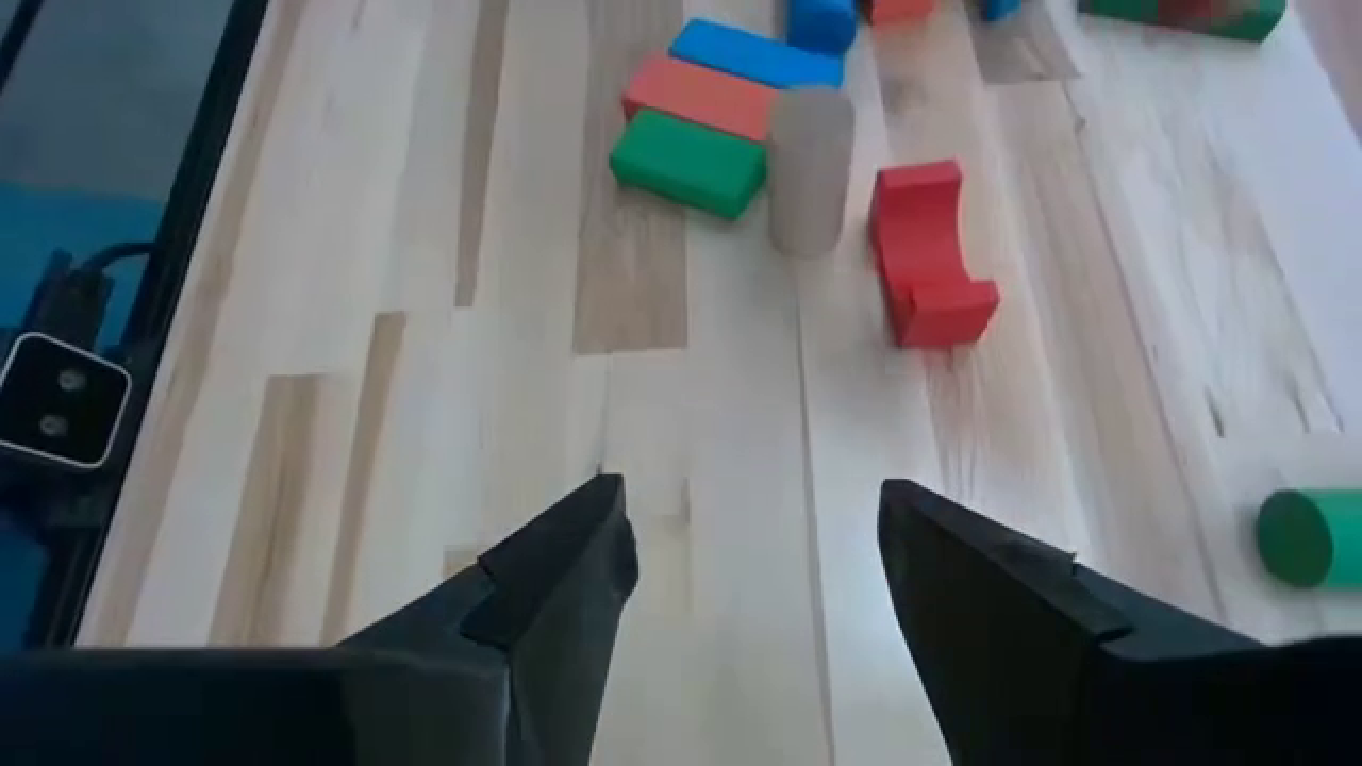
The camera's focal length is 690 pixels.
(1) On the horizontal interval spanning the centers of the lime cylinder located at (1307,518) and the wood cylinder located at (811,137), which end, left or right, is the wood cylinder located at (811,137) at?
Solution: Left.
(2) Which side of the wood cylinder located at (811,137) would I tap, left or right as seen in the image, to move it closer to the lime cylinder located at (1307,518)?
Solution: Left.
